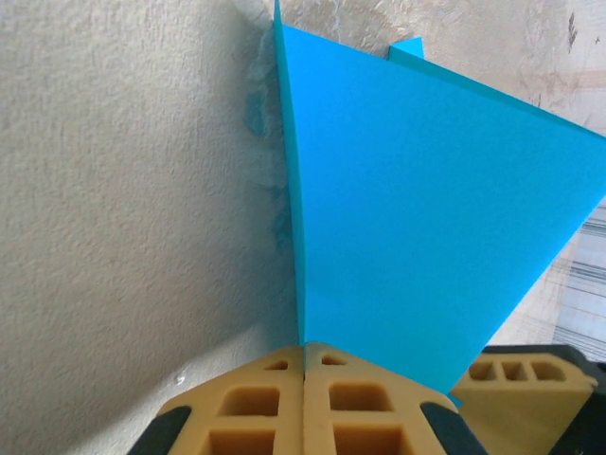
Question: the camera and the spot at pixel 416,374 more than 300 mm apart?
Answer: No

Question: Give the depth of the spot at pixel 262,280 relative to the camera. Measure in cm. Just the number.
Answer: 10.7

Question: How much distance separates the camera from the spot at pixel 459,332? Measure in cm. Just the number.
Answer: 11.9

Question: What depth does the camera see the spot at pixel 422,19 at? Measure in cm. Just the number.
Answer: 13.5

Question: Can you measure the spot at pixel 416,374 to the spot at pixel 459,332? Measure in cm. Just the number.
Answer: 2.0

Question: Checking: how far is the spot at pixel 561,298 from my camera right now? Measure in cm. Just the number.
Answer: 58.1

